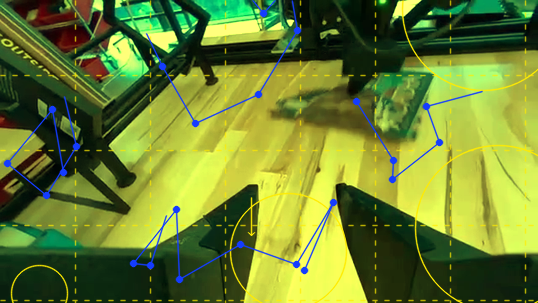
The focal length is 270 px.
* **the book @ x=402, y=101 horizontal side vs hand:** right
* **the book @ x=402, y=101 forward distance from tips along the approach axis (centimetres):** 30.7
